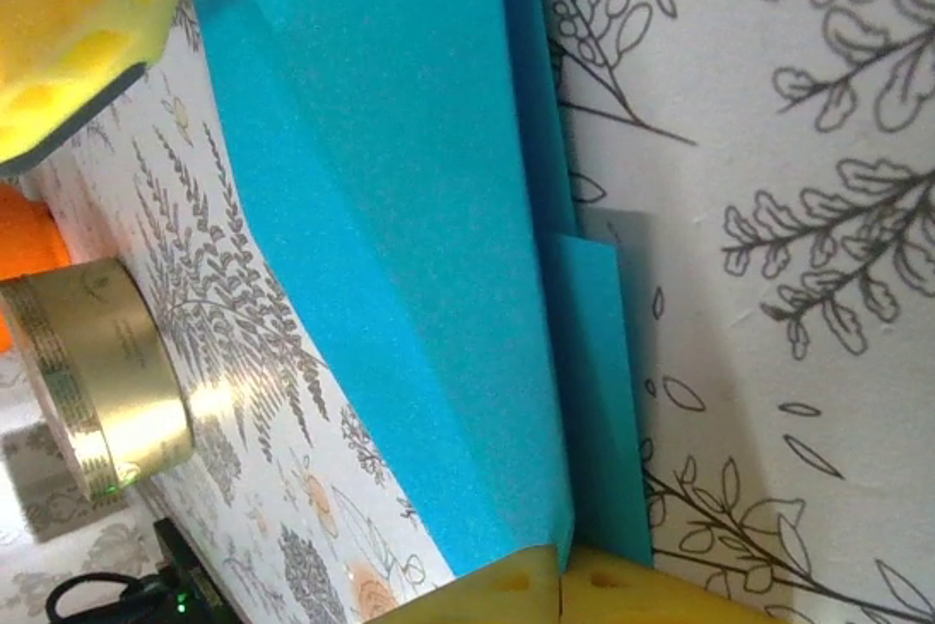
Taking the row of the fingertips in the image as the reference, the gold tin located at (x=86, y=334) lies above it.
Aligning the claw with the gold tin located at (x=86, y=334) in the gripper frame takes 0.178 m to the left and 0.039 m down.
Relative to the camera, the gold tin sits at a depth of 0.253 m.
